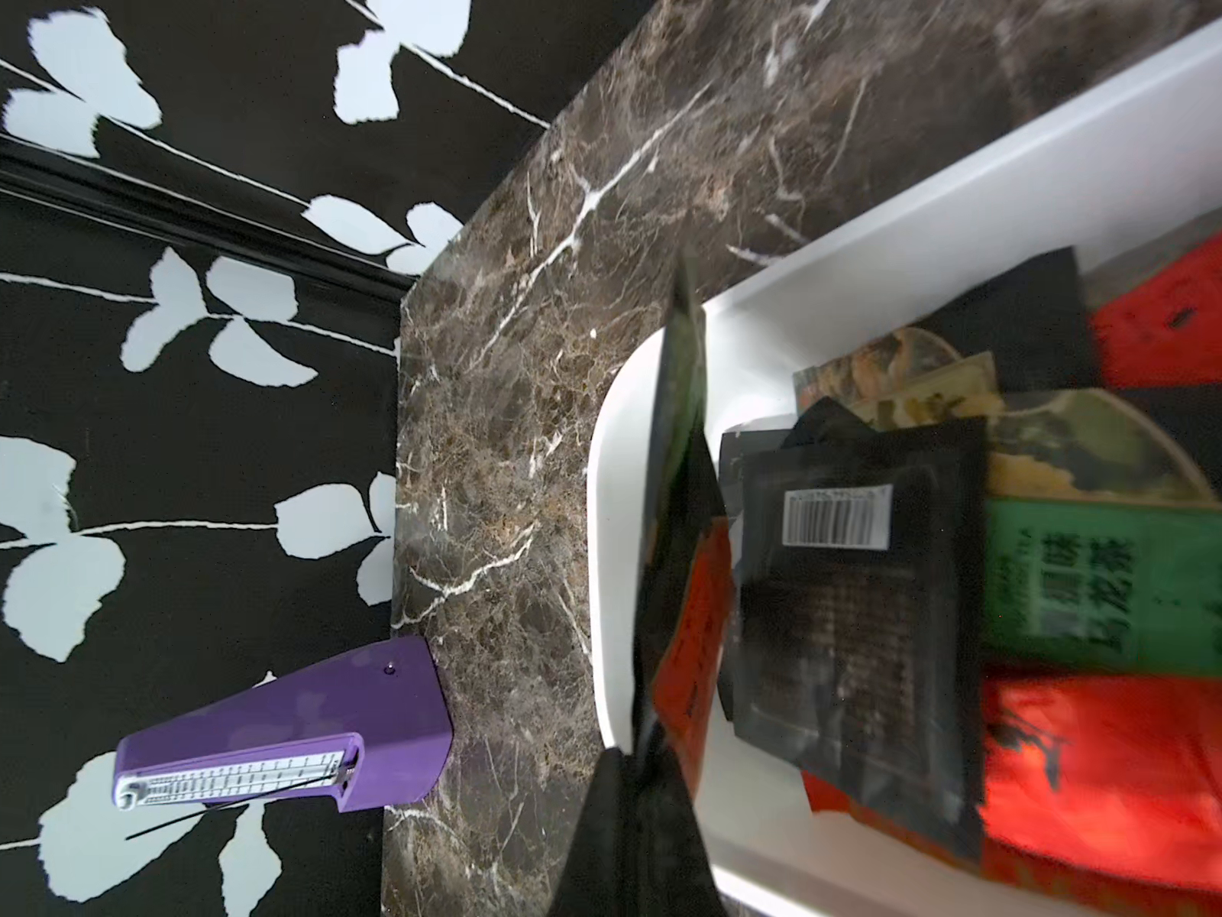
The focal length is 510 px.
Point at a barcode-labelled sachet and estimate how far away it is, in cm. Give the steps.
Position in the image: (832, 517)
Edges: (835, 547), (838, 489)
Size in pixels = √((838 − 835)² + (547 − 489)²) = 58 px
Actual size ≈ 1.5 cm
Depth = focal length × actual size / size in pixels = 510 × 1.5 / 58 = 13.2 cm
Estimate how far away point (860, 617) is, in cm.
12.9
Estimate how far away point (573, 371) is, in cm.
32.9
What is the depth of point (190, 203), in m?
0.48
